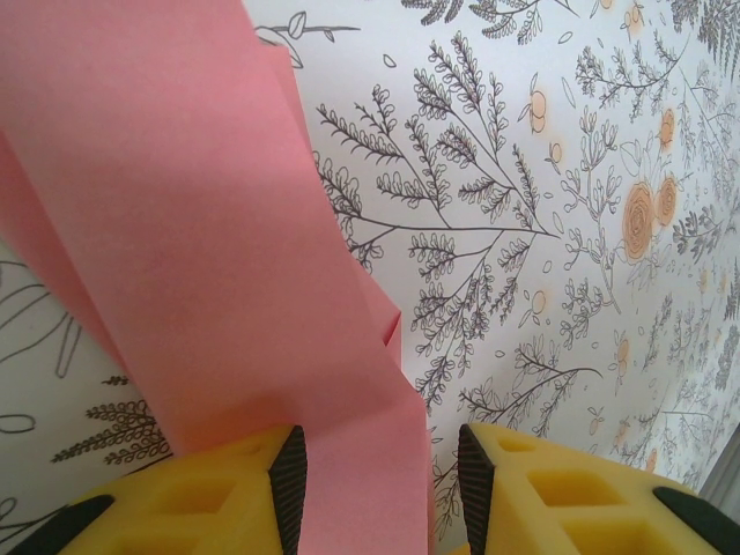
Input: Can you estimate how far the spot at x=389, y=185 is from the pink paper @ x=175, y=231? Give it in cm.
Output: 5.4 cm
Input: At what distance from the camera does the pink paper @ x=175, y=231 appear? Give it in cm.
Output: 7.7 cm
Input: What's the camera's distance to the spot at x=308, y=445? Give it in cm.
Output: 10.1 cm
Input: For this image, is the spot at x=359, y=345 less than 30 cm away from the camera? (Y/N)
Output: Y
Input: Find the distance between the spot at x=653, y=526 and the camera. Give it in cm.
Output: 5.4 cm
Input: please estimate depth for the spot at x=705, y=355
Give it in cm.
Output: 34.1 cm
